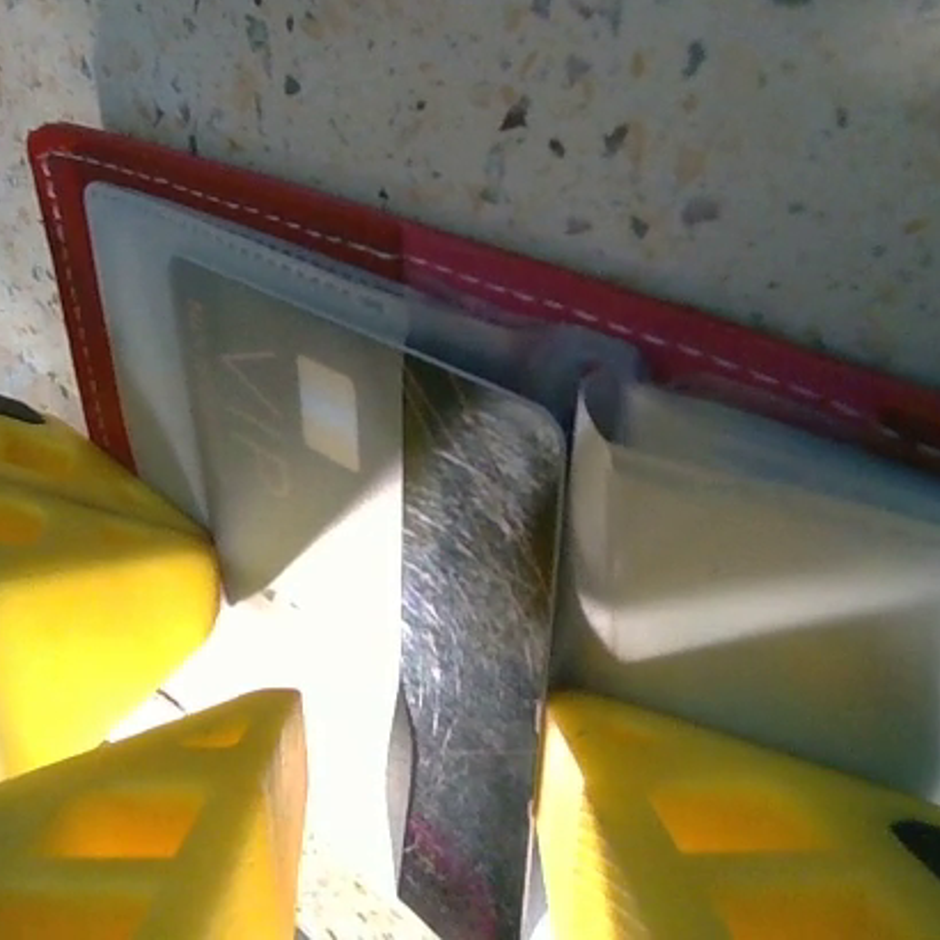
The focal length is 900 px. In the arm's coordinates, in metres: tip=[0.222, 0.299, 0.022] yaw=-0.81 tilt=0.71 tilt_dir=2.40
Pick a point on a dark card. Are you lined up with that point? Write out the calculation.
Dark card: pixel (473, 551)
Where the gripper would land if lowered straight down: (458, 696)
Error right in the image ~ 0.002 m
Error up in the image ~ 0.021 m
Image right, in the arm's axes = (cos(yaw), sin(yaw)) = (cos(-0.81), sin(-0.81)) = (0.689, -0.724)
Image up, in the arm's axes = (-sin(yaw), cos(yaw)) = (0.724, 0.689)
Move = error right * image right + error up * image up = 0.002 * (0.689, -0.724) + 0.021 * (0.724, 0.689) = (0.017, 0.013) m
Target = tip + move = (0.222, 0.299) + (0.017, 0.013) = (0.239, 0.312) m
Length of the move = sqrt(0.017**2 + 0.013**2) = 0.021 m
Lined up (within 0.02 m)? 0.021 >= 0.02, so no
